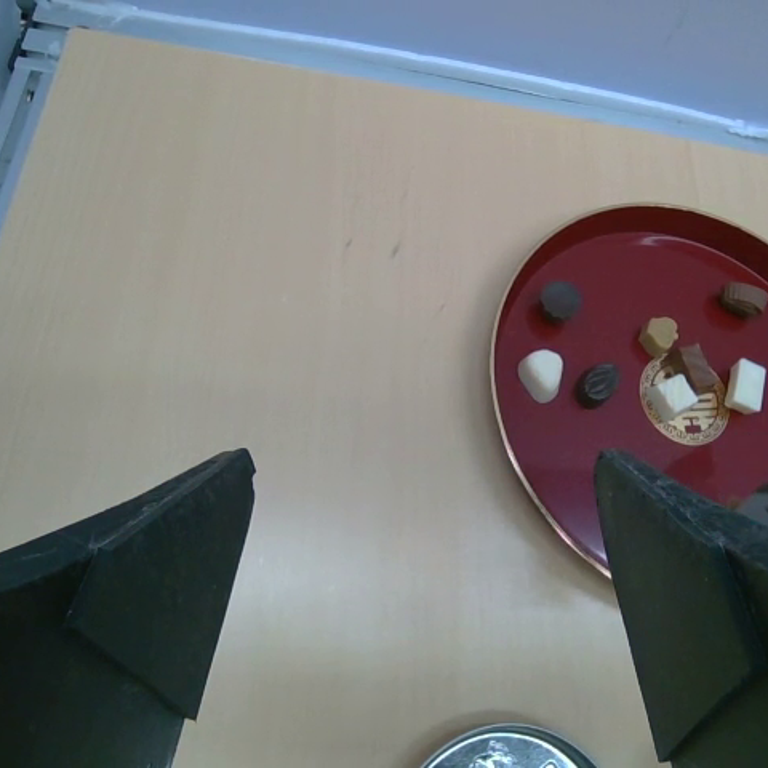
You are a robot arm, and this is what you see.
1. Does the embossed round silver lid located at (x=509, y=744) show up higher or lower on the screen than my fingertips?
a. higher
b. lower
b.
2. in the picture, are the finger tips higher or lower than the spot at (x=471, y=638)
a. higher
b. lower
a.
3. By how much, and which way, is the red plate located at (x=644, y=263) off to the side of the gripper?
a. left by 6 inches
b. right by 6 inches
b.
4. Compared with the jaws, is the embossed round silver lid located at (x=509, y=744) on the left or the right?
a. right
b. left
a.
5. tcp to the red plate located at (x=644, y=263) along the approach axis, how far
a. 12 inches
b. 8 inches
a.
